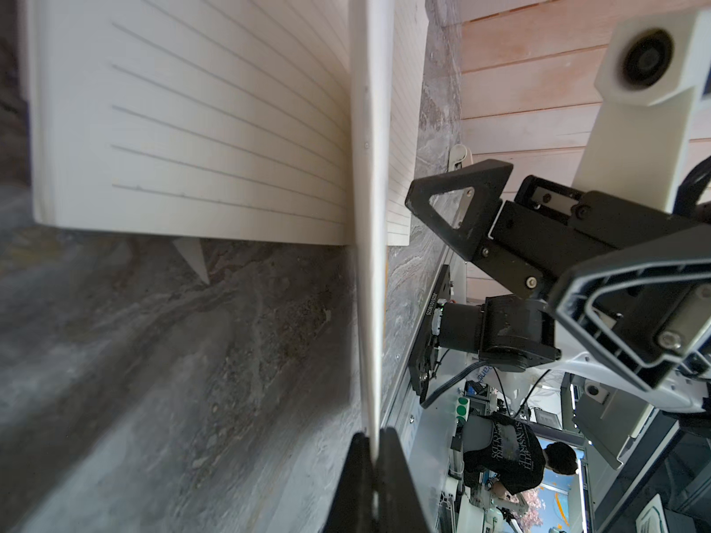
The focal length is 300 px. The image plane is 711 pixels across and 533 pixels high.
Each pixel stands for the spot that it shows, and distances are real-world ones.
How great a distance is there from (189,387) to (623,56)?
22.7cm

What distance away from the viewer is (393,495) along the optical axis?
0.07 m

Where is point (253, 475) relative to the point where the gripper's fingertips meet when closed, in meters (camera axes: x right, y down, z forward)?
(-0.053, 0.038, 0.045)

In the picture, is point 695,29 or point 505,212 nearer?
point 695,29

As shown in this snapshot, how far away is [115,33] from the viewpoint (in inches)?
3.15

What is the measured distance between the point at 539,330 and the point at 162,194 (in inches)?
15.21

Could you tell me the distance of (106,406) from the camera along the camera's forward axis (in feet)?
0.29

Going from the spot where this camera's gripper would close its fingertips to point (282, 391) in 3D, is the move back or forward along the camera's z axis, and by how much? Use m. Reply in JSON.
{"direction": "forward", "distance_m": 0.059}

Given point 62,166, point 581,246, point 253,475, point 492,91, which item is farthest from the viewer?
point 492,91

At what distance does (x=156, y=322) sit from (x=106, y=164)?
0.04 metres

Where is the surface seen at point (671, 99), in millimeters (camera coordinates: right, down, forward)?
(139, -69, 123)

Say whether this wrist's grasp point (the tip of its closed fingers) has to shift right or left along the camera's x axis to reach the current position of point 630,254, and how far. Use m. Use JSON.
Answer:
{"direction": "right", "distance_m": 0.095}

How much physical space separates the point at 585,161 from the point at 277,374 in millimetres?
202

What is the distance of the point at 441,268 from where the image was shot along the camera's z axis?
1.526 ft

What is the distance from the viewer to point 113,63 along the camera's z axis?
3.17 inches

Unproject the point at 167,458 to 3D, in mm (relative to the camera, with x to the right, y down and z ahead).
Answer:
(-63, 60, 103)

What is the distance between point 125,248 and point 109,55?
46 mm

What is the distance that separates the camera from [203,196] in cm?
10.6

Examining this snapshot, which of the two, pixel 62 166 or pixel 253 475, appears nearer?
pixel 62 166

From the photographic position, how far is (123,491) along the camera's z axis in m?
0.09

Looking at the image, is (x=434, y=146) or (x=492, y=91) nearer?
(x=434, y=146)

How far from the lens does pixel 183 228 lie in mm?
101

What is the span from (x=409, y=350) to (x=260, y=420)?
0.760 ft

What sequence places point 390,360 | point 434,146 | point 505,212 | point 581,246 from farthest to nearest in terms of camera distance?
1. point 434,146
2. point 390,360
3. point 505,212
4. point 581,246

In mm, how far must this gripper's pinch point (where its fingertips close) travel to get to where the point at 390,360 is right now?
197

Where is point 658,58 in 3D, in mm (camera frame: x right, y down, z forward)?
(130, -84, 121)

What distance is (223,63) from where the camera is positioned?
0.346ft
